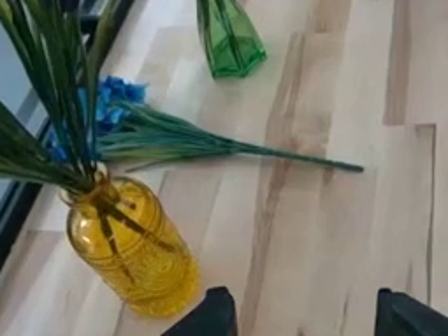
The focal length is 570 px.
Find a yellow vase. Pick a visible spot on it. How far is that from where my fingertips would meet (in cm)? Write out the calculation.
Where the fingertips would meet: pixel (309, 314), depth ≈ 11.0 cm
Yellow vase: pixel (123, 236), depth ≈ 36.9 cm
Ahead = object depth - fingertip depth = 36.9 - 11.0 = 25.9 cm
Right of the fingertips ≈ -9.6 cm
Down from the fingertips ≈ -0.5 cm
Total distance = sqrt(ahead^2 + right^2 + down^2) = sqrt(25.9^2 + (-9.6)^2 + (-0.5)^2) = 27.6 cm
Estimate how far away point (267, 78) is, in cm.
55.2
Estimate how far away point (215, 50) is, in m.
0.552
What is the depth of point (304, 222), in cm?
44.5
